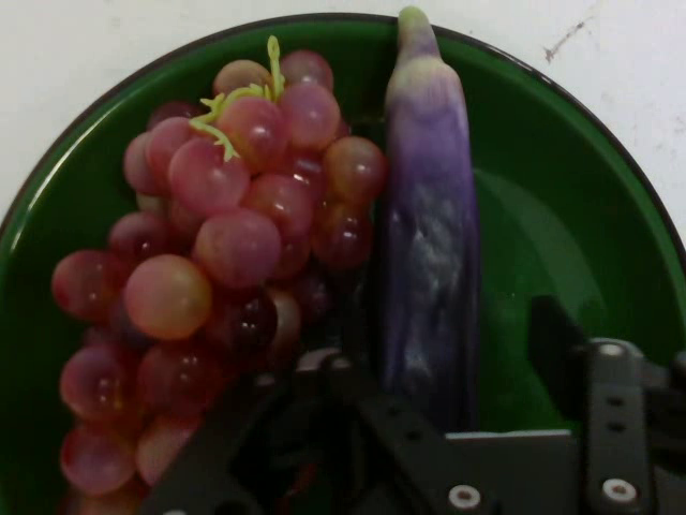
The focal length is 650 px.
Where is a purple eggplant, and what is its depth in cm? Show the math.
Pixel: (429, 247)
Endpoints: (382, 218), (478, 220)
Size in pixels = √((478 − 382)² + (220 − 218)²) = 96 px
Real size ≈ 2.8 cm
Depth = focal length × real size / size in pixels = 650 × 2.8 / 96 = 19.0 cm
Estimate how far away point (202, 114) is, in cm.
21.0
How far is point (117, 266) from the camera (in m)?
0.178
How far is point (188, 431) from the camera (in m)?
0.161
